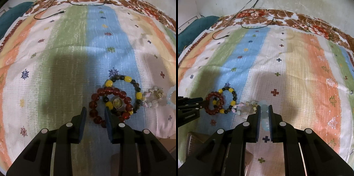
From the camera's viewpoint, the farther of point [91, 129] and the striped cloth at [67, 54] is the striped cloth at [67, 54].
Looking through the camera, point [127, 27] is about two hundred three millimetres away.
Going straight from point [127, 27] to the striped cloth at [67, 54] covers two hundred twenty-five millimetres.
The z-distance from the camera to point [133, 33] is one hundred ninety-four millimetres.
